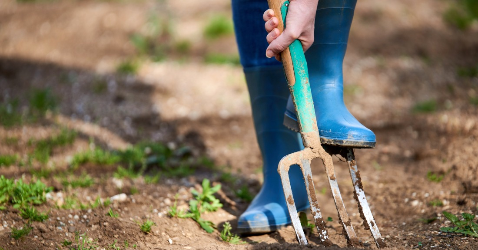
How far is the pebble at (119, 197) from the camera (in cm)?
314.8
